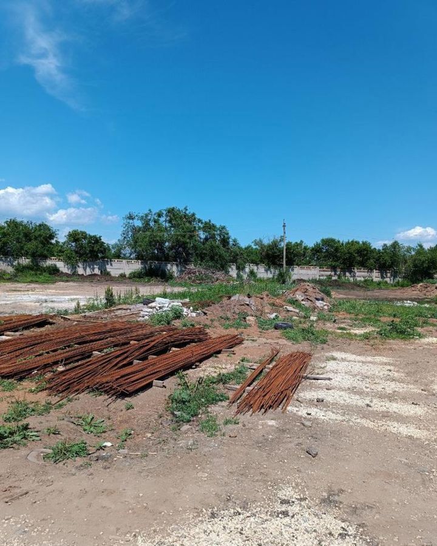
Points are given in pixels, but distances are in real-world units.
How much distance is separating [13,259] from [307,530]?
37.3m

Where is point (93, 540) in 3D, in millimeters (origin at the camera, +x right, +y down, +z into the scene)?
(-934, 1996, 2787)

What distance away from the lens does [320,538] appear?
9.57ft

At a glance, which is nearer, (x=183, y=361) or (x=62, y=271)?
(x=183, y=361)

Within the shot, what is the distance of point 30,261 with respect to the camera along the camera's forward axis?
114 ft

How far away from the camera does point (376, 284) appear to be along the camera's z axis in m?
39.6

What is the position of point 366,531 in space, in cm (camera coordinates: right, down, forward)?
(119, 208, 301)

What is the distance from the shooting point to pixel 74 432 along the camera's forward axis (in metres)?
4.61

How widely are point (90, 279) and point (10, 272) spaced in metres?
7.02

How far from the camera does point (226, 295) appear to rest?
1734 centimetres

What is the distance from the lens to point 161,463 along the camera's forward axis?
3.95 m

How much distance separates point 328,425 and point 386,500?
1.65 m

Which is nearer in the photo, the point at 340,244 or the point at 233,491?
the point at 233,491

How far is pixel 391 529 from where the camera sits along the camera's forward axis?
10.0 feet

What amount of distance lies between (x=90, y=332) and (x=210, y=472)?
20.4ft

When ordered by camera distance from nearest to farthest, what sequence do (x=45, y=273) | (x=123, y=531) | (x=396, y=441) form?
(x=123, y=531), (x=396, y=441), (x=45, y=273)

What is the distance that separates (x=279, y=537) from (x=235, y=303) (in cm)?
1197

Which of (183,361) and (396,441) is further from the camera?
(183,361)

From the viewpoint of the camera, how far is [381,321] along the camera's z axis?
13.7m

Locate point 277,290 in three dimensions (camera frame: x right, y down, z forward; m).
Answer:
(3.28, 0.97, 20.97)

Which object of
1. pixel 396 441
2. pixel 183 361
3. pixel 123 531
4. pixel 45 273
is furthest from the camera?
pixel 45 273

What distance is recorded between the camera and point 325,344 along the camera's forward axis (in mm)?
10172

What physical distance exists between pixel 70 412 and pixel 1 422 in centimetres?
82
